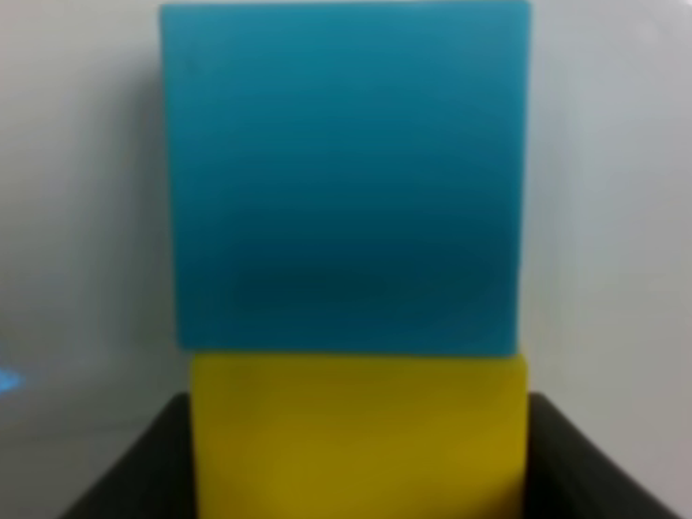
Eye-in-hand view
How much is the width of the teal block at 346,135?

4.0cm

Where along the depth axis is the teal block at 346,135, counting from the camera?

9.3cm

